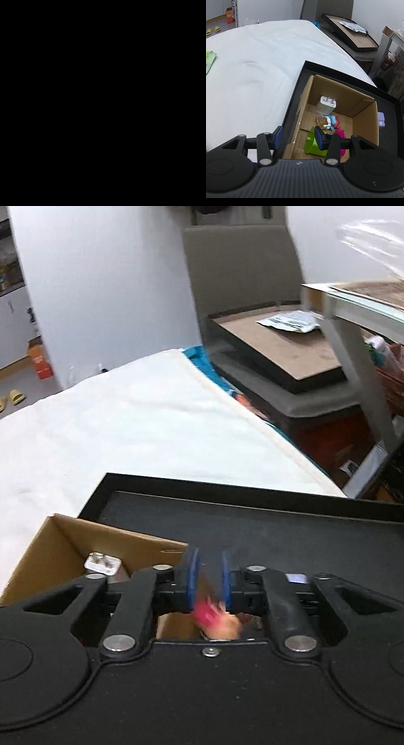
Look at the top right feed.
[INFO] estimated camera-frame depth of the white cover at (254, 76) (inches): 11.8
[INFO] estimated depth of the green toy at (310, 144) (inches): 7.6
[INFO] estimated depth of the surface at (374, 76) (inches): 26.8
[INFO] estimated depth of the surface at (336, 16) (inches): 25.9
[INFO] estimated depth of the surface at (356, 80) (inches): 13.5
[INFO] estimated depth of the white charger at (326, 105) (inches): 9.2
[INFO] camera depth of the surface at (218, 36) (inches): 15.1
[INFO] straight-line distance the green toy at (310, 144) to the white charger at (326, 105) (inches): 3.5
